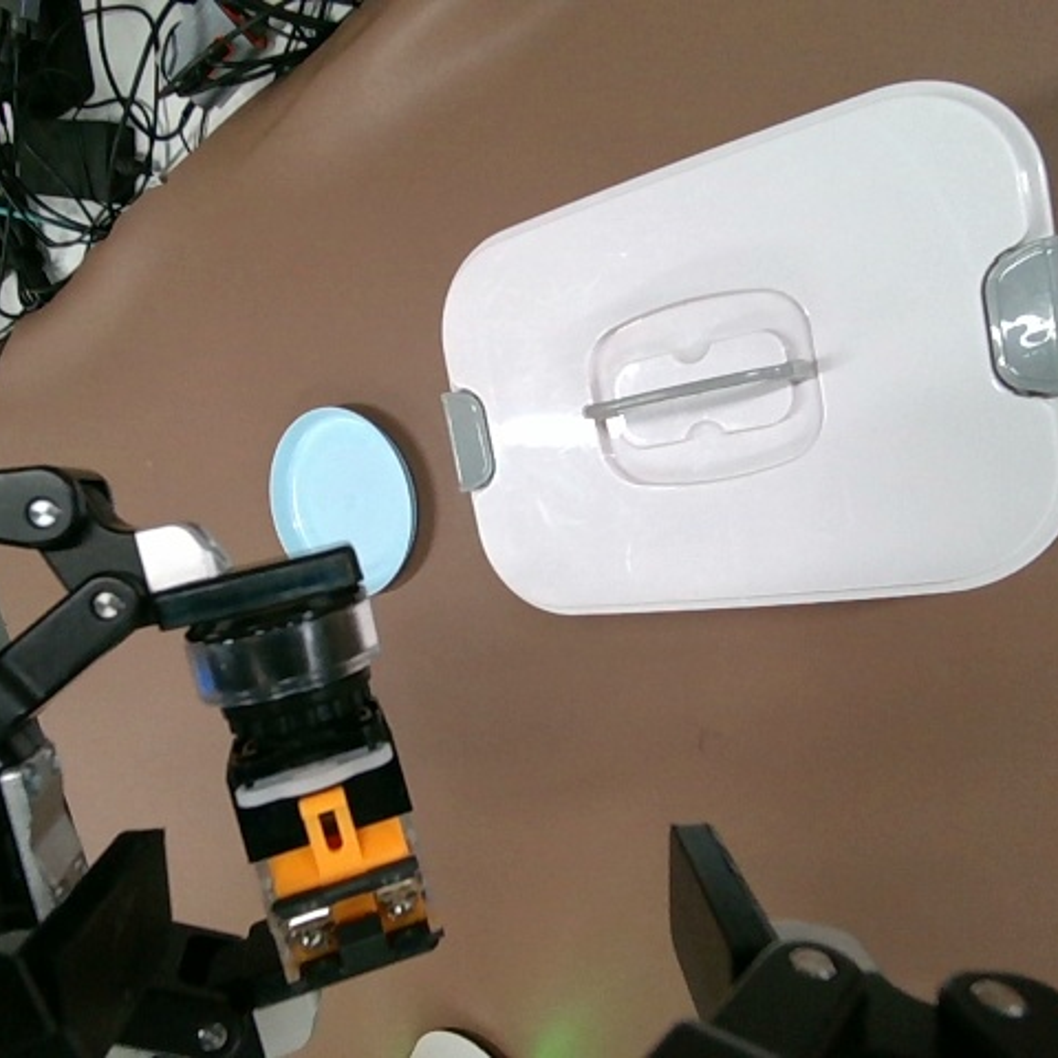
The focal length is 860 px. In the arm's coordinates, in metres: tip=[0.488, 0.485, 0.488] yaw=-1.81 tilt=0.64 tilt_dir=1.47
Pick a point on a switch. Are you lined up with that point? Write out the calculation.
Switch: pixel (316, 774)
Spot straight below the gripper: (418, 843)
Offset right in the picture ≈ -0.012 m
Offset up in the picture ≈ 0.017 m
Picture right, in the arm's axes = (cos(yaw), sin(yaw)) = (cos(-1.81), sin(-1.81)) = (-0.237, -0.972)
Picture up, in the arm's axes = (-sin(yaw), cos(yaw)) = (0.972, -0.237)
Move = offset right * picture right + offset up * picture up = -0.012 * (-0.237, -0.972) + 0.017 * (0.972, -0.237) = (0.019, 0.008) m
New position = tip + move = (0.488, 0.485) + (0.019, 0.008) = (0.507, 0.493) m
Length of the move = sqrt(0.019^2 + 0.008^2) = 0.021 m
Lined up (within 0.02 m)? 0.021 >= 0.02, so no
